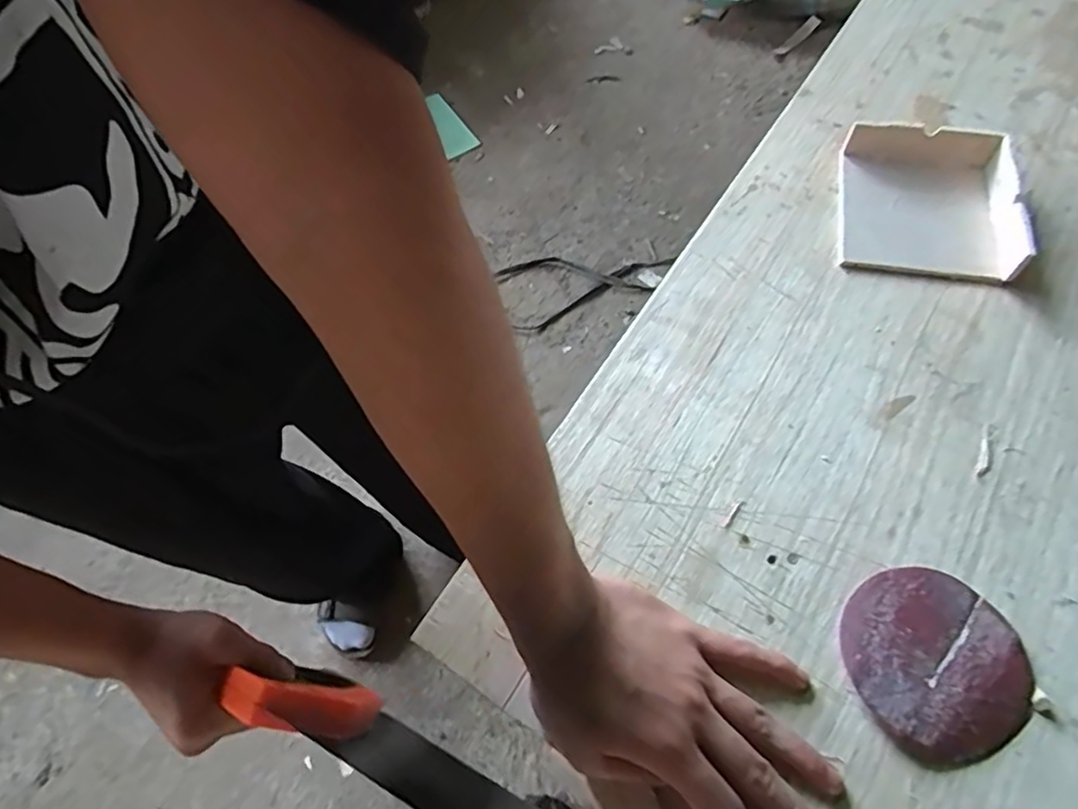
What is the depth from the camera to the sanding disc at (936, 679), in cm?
34.9
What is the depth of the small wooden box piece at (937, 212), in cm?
48.7
